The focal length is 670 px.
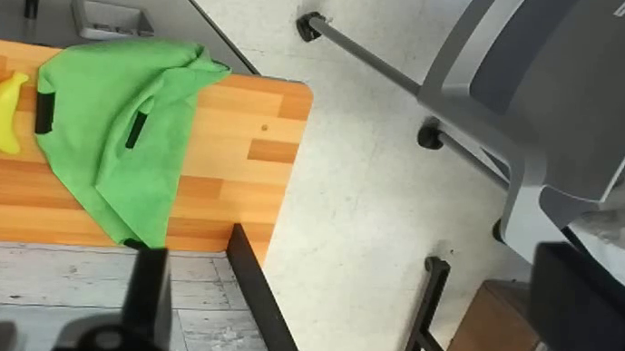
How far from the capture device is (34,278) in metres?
0.707

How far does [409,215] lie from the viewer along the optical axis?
63.14 inches

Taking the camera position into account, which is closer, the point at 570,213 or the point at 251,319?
the point at 251,319

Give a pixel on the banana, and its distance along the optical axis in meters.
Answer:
(4, 114), 0.677 meters

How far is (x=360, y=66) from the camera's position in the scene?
1.410m

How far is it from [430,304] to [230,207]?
1.000 metres

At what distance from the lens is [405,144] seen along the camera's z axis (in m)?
1.517

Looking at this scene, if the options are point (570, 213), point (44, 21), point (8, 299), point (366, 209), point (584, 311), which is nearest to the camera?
point (584, 311)

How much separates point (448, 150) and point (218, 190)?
2.885ft

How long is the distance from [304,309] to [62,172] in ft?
3.309

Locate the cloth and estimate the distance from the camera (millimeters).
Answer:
(123, 122), 689 millimeters

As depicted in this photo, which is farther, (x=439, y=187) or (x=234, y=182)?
(x=439, y=187)

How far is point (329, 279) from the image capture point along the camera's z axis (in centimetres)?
161.7

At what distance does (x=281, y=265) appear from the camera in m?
1.553

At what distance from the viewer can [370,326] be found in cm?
173.2

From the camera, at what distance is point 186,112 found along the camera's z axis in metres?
0.732

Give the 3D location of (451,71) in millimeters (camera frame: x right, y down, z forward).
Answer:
(194, -147, 976)

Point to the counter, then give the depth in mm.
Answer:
(241, 178), 795 mm

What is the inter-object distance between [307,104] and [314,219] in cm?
76.1

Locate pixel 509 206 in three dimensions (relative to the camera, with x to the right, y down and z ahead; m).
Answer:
(0.267, 0.043, 0.944)
